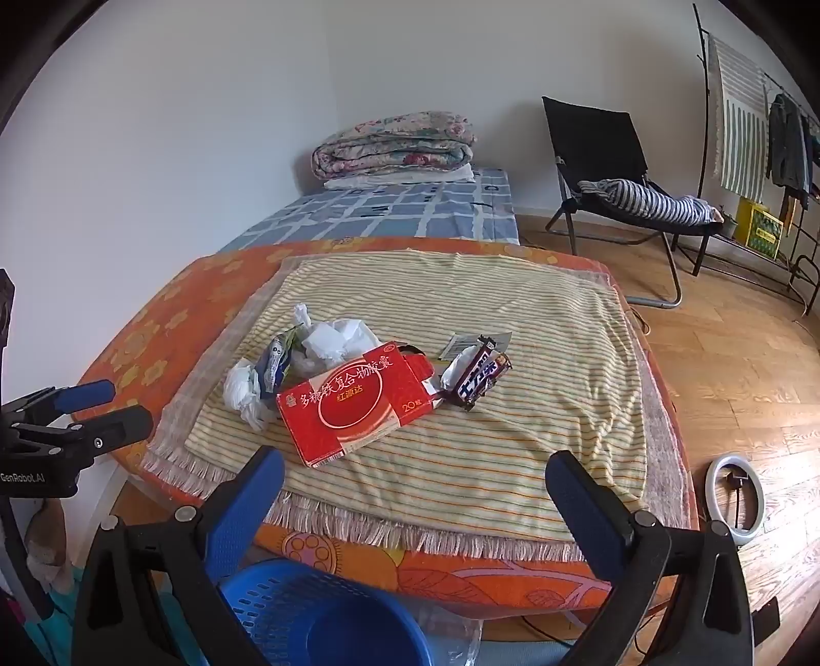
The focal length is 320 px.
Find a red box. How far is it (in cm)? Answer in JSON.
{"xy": [360, 401], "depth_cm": 29.9}
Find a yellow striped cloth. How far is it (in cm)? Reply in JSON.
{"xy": [459, 470], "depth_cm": 27.2}
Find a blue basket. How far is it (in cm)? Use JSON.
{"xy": [303, 616], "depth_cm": 34.8}
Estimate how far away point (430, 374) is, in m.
0.325
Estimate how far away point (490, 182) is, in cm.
120.9
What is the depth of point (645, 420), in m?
0.291
